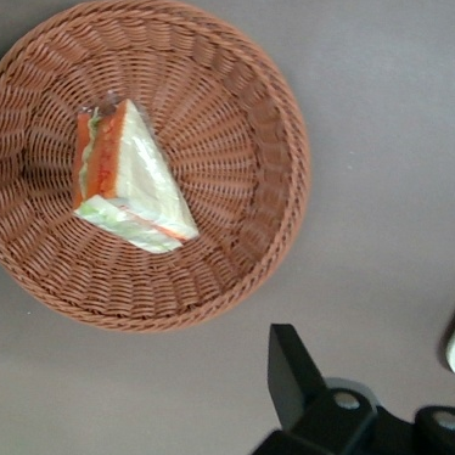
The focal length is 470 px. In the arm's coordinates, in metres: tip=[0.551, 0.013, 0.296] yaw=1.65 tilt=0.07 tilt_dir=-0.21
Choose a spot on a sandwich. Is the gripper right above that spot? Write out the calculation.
Sandwich: pixel (129, 178)
Where the gripper would land: (156, 183)
Offset right in the picture ≈ -0.018 m
Offset up in the picture ≈ 0.011 m
Picture right, in the arm's axes = (cos(yaw), sin(yaw)) = (cos(1.65), sin(1.65)) = (-0.079, 0.997)
Picture up, in the arm's axes = (-sin(yaw), cos(yaw)) = (-0.997, -0.079)
Move = offset right × picture right + offset up × picture up = -0.018 × (-0.079, 0.997) + 0.011 × (-0.997, -0.079) = (-0.010, -0.019) m
New position = tip + move = (0.551, 0.013) + (-0.010, -0.019) = (0.541, -0.006) m
Length of the move = √((-0.010)² + (-0.019)²) = 0.021 m
Lined up (within 0.02 m)? 0.021 ≥ 0.02, so no
